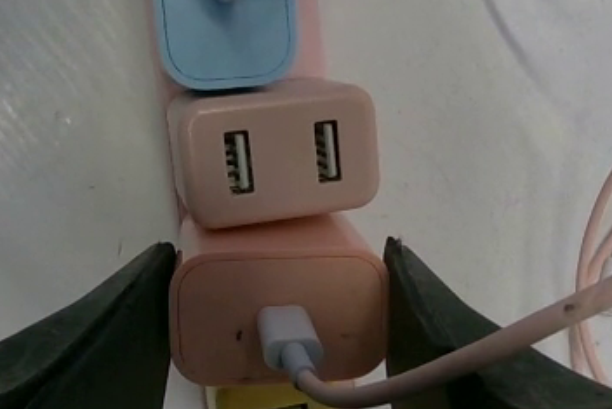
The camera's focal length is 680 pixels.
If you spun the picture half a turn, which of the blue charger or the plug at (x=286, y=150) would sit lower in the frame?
the blue charger
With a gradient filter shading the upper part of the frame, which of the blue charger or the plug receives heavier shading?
the blue charger
